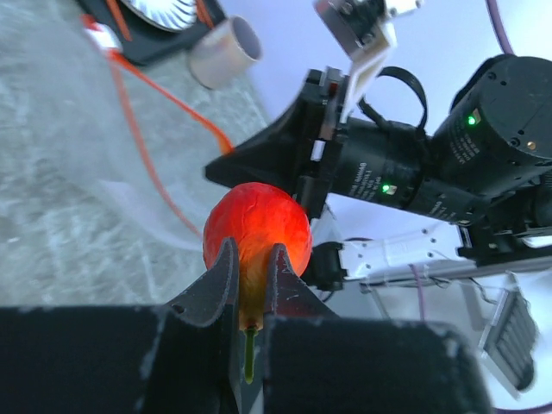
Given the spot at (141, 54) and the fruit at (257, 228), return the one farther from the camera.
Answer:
the spot at (141, 54)
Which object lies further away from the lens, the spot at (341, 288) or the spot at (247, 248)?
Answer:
the spot at (341, 288)
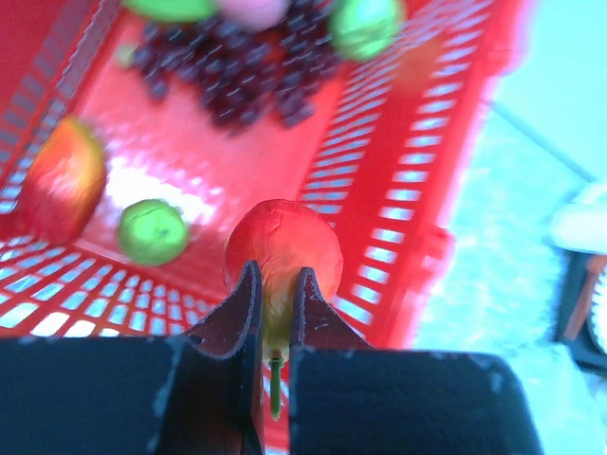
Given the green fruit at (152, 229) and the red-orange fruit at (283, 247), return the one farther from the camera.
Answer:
the green fruit
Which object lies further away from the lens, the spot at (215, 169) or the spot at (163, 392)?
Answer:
the spot at (215, 169)
